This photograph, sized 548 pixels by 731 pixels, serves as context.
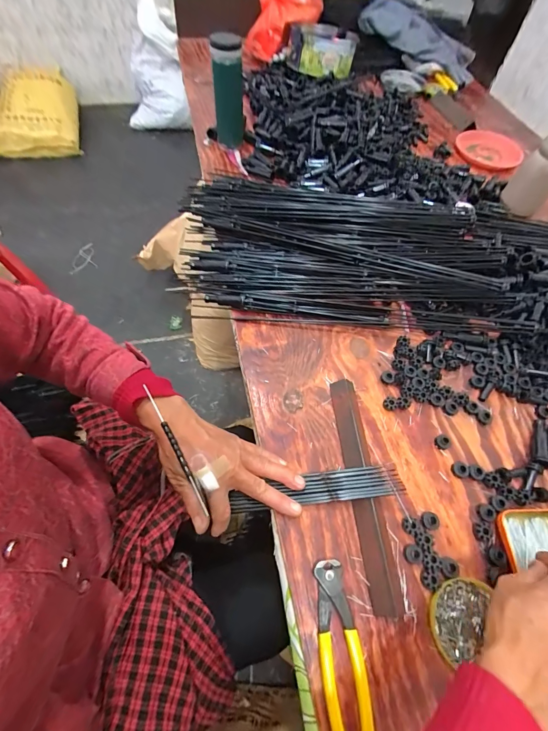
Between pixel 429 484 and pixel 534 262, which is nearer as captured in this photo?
pixel 429 484

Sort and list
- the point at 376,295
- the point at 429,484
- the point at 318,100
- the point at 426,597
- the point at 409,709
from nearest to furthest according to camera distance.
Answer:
the point at 409,709 → the point at 426,597 → the point at 429,484 → the point at 376,295 → the point at 318,100

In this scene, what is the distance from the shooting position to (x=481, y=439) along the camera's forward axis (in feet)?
1.480

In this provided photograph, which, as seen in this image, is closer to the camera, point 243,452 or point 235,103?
point 243,452

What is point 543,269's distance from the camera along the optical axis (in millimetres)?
581

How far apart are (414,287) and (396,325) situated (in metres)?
0.075

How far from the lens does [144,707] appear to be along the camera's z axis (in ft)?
1.215

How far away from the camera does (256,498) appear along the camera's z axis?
37.6 centimetres

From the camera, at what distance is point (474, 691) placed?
224 mm

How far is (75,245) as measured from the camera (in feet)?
6.484

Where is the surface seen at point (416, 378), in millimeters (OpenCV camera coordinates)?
(209, 19, 478)

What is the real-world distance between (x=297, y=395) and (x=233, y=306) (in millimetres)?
179

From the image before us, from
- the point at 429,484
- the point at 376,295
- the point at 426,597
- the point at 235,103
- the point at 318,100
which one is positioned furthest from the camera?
the point at 318,100

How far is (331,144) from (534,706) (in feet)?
2.950

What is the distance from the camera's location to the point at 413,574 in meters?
0.362

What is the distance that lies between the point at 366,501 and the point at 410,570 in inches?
3.24

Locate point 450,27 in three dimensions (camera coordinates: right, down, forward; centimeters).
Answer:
(67.1, -128.4, 124.8)

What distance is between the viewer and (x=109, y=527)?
18.74 inches

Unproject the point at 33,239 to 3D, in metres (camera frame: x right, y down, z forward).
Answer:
(-1.428, -0.750, 1.947)

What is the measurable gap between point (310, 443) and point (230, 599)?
10.12 inches

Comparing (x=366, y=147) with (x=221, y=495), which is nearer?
(x=221, y=495)

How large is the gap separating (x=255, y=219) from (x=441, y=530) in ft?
1.880

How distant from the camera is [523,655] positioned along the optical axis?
23.7cm
